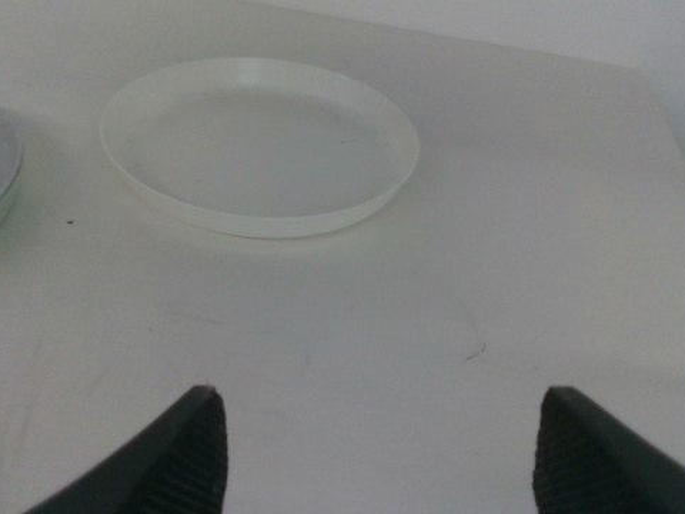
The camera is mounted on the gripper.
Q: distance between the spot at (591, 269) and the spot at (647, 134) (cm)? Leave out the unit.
18.5
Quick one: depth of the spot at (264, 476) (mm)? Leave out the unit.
244
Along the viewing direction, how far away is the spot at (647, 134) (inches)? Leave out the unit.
19.1
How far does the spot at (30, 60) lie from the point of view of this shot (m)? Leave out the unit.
0.452
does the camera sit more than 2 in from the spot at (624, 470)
yes
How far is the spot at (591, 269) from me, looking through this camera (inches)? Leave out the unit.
14.1
